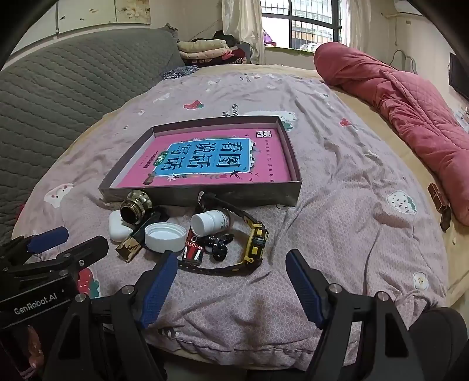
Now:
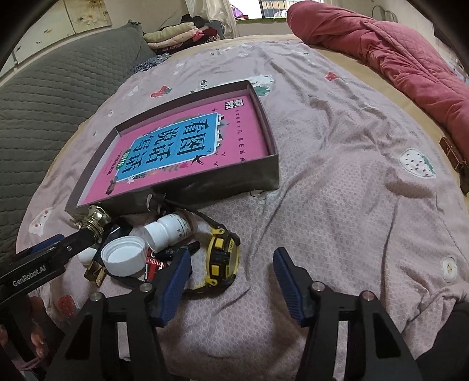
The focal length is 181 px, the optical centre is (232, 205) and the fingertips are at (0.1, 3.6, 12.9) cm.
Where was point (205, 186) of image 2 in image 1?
[242, 195]
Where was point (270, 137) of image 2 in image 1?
[296, 168]
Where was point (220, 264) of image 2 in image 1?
[259, 246]
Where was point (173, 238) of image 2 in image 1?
[217, 228]
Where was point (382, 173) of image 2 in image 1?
[371, 206]
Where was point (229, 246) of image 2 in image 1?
[265, 236]
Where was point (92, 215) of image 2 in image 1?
[136, 197]
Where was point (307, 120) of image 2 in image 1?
[321, 159]
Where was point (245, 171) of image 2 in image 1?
[274, 189]
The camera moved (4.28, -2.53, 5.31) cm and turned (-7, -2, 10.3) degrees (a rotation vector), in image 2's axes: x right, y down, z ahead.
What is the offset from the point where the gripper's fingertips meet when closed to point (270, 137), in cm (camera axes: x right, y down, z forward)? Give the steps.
Match in image 1: (296, 168)
Lens distortion: small
With the camera's turn undone = (296, 168) rotated by (7, 2, -10.3) degrees = (296, 132)
Disparity in x = 296 - 270 = 26 px
Pixels from centre = 296 - 232 = 64 px
Depth = (focal length · move right - pixels from centre · move ahead) / disparity = (181 · 4.28 - 64 · 5.31) / 26 = (774.68 - 339.84) / 26 = 434.84 / 26 = 16.7 cm
Right of the camera ≈ 3.7 cm
Down from the camera ≈ -6.7 cm
From the fingertips = (right, down, depth) - fingertips = (3.7, -6.7, 16.7) - (0.1, 3.6, 12.9) = (3.6, -10.3, 3.8) cm
Between the fingers? no
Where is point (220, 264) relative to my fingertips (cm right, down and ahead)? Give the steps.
Match in image 1: (259, 246)
Lens distortion: small
With the camera's turn undone = (259, 246) rotated by (7, 2, -10.3) degrees = (270, 218)
Disparity in x = 270 - 220 = 50 px
Pixels from centre = 270 - 232 = 38 px
Depth = (focal length · move right - pixels from centre · move ahead) / disparity = (181 · 4.28 - 38 · 5.31) / 50 = (774.68 - 201.78) / 50 = 572.9 / 50 = 11.5 cm
Right of the camera ≈ -0.8 cm
Down from the camera ≈ 3.9 cm
From the fingertips = (right, down, depth) - fingertips = (-0.8, 3.9, 11.5) - (0.1, 3.6, 12.9) = (-0.9, 0.3, -1.4) cm
Between the fingers? yes
